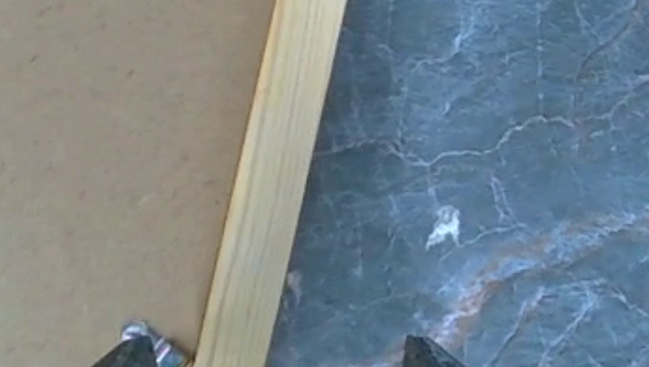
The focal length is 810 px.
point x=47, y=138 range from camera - 17.8 cm
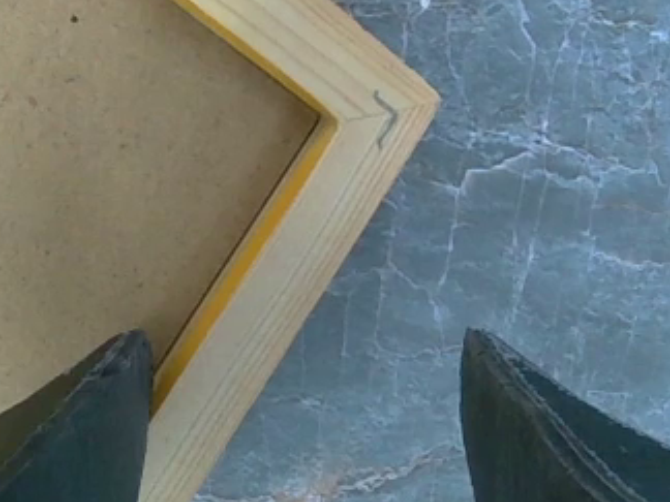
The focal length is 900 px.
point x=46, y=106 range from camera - 14.8 cm
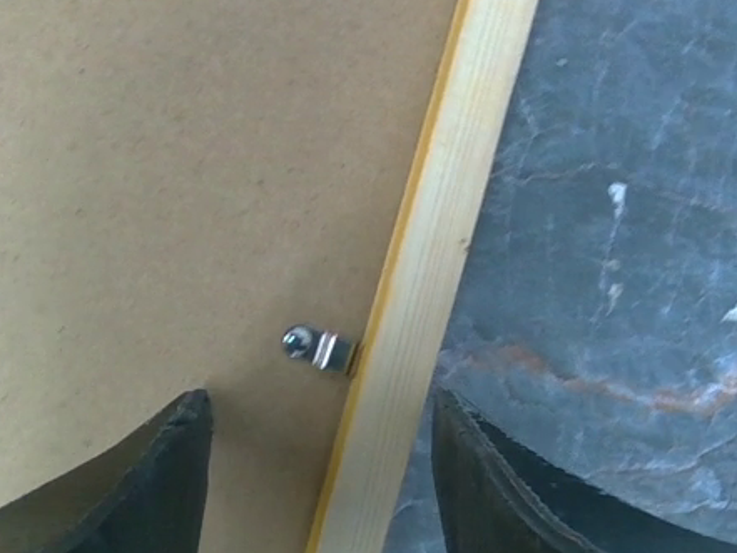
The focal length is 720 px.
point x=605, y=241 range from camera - 18.6 cm
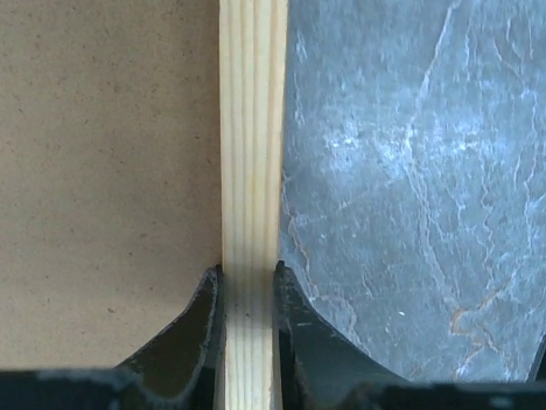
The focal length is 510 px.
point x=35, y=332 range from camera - 20.8 cm
